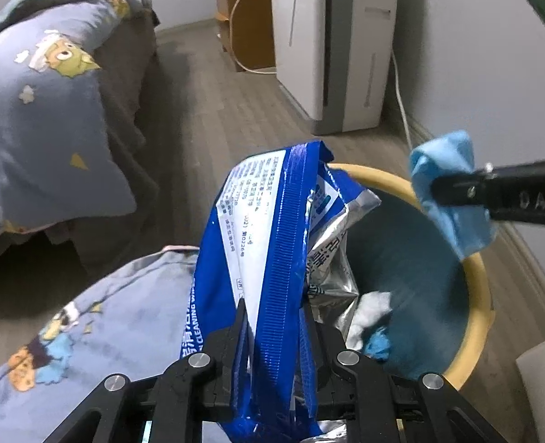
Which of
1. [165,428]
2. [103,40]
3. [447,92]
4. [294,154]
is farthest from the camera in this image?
[447,92]

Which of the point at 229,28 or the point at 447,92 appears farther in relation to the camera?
the point at 229,28

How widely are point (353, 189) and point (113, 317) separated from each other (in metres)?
0.230

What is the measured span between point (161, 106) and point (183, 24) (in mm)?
1961

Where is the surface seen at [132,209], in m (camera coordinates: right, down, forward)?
(-0.236, -0.022, 0.431)

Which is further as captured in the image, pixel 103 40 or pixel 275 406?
pixel 103 40

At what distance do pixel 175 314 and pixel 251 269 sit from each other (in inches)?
5.90

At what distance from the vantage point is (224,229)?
0.408 feet

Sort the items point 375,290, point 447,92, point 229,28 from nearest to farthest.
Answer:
point 375,290, point 447,92, point 229,28

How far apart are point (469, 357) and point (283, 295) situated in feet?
0.570

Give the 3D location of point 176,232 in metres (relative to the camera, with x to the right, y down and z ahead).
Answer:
(-0.209, 0.023, 0.584)

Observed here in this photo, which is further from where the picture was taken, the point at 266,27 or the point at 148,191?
the point at 266,27

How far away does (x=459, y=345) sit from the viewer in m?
0.176

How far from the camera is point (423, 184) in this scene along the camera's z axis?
6.11 inches

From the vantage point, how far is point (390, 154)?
722 mm

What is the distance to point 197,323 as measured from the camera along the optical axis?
11.7cm

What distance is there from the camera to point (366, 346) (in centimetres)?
36.5

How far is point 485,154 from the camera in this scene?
0.491m

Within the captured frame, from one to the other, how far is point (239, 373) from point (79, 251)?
0.580 meters

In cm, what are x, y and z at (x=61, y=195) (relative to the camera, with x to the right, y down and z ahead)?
(-33.2, -4.6, 34.8)

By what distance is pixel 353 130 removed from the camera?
0.802 metres

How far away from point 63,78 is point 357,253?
476mm

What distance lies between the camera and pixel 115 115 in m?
0.528
